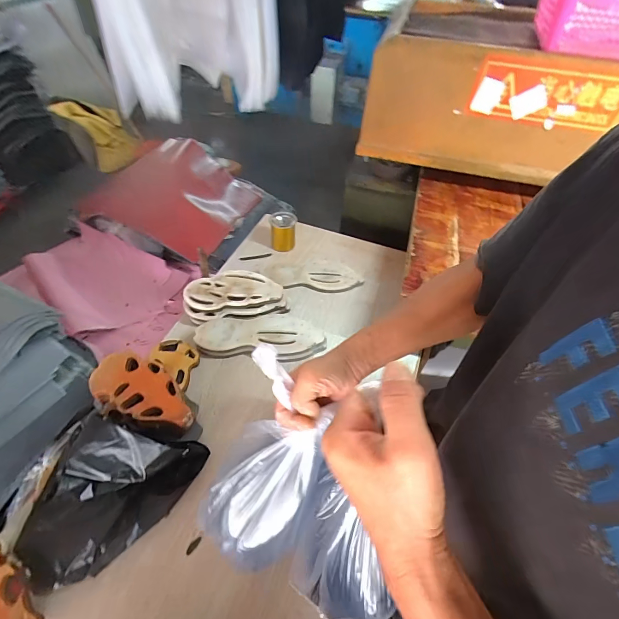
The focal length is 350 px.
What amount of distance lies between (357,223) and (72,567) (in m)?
1.078

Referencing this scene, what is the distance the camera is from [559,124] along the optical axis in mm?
826

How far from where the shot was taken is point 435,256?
82.9 cm

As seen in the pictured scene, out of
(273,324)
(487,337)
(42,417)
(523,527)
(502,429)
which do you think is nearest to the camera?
(523,527)

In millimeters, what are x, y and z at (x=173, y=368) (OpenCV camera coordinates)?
(-293, 127, 749)

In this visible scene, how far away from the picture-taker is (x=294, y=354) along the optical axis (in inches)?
29.86

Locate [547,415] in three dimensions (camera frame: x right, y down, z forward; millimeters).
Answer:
(154, 68, 225)

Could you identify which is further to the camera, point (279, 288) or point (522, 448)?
point (279, 288)

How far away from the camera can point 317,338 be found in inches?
30.10

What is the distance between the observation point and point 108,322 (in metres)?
1.531

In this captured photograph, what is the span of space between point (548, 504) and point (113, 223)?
1.922m

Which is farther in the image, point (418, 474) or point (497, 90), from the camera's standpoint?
point (497, 90)

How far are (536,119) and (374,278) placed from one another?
0.536 meters

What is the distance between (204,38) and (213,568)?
794 millimetres

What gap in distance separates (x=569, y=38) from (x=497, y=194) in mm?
350

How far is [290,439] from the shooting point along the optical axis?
40.5cm

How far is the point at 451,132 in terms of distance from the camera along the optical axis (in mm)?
895

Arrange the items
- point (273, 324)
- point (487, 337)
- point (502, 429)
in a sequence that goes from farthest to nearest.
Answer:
1. point (273, 324)
2. point (487, 337)
3. point (502, 429)

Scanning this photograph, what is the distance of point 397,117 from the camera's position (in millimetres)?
869

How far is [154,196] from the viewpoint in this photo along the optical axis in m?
1.793

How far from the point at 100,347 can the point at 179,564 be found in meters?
1.099

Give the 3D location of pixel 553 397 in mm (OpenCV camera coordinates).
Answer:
(156, 56, 222)

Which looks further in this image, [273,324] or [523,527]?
[273,324]
